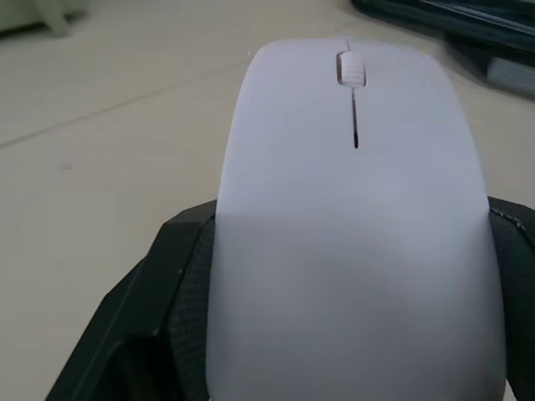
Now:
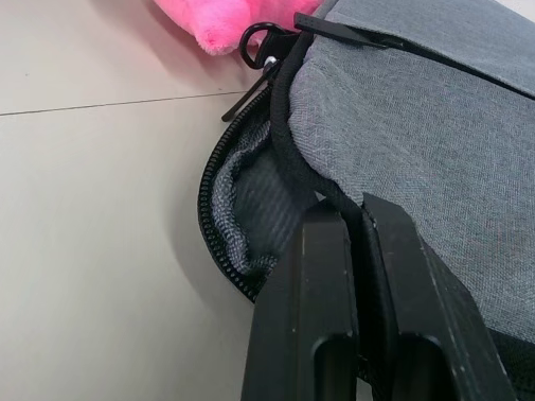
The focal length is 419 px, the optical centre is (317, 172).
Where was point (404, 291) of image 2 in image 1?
on the gripper
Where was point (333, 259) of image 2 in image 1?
on the gripper
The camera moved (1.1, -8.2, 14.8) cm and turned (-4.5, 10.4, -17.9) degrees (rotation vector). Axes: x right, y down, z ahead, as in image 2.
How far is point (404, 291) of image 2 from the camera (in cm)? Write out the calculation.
Same point in image 1: it moves with the camera, so can't triangulate
Estimated depth: about 6.3 cm
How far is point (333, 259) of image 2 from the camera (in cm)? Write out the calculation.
Same point in image 1: it moves with the camera, so can't triangulate
Estimated depth: about 6.8 cm
